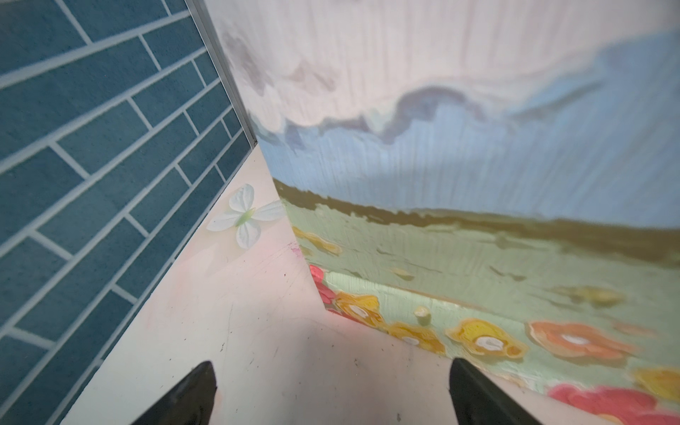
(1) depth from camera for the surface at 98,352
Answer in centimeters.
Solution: The surface at 98,352 sits about 25.6 cm away.
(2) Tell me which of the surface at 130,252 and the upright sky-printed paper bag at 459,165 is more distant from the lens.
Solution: The surface at 130,252 lies farther out.
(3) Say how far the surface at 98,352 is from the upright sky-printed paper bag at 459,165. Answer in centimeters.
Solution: 37.0 cm or so.
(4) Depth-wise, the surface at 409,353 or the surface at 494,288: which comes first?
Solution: That's the surface at 494,288.
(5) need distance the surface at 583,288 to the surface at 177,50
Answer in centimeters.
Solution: Roughly 46.8 cm.
